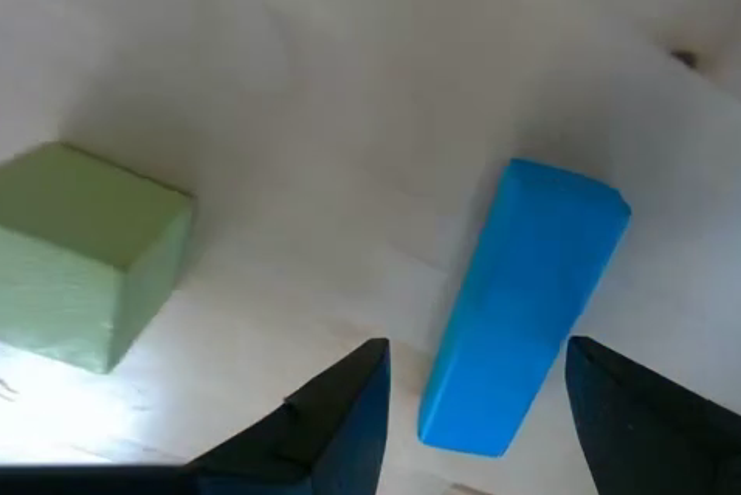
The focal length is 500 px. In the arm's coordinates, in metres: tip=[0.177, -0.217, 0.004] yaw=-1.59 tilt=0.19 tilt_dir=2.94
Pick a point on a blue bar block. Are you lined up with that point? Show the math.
Blue bar block: pixel (521, 328)
Spot straight below the gripper: (484, 345)
Error right in the picture ≈ 0.008 m
Error up in the picture ≈ 0.005 m
Picture right, in the arm's axes = (cos(yaw), sin(yaw)) = (cos(-1.59), sin(-1.59)) = (-0.019, -1.000)
Picture up, in the arm's axes = (-sin(yaw), cos(yaw)) = (1.000, -0.019)
Move = error right · picture right + error up · picture up = 0.008 · (-0.019, -1.000) + 0.005 · (1.000, -0.019) = (0.005, -0.008) m
New position = tip + move = (0.177, -0.217) + (0.005, -0.008) = (0.182, -0.225) m
Distance to move = √(0.005² + (-0.008)²) = 0.009 m
Lined up (within 0.02 m)? 0.009 < 0.02, so yes
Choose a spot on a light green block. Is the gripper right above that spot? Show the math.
Light green block: pixel (65, 258)
Spot straight below the gripper: (484, 345)
Error right in the picture ≈ -0.074 m
Error up in the picture ≈ 0.033 m
Picture right, in the arm's axes = (cos(yaw), sin(yaw)) = (cos(-1.59), sin(-1.59)) = (-0.019, -1.000)
Picture up, in the arm's axes = (-sin(yaw), cos(yaw)) = (1.000, -0.019)
Move = error right · picture right + error up · picture up = -0.074 · (-0.019, -1.000) + 0.033 · (1.000, -0.019) = (0.034, 0.073) m
New position = tip + move = (0.177, -0.217) + (0.034, 0.073) = (0.211, -0.144) m
Distance to move = √(0.034² + 0.073²) = 0.081 m
Lined up (within 0.02 m)? 0.081 ≥ 0.02, so no
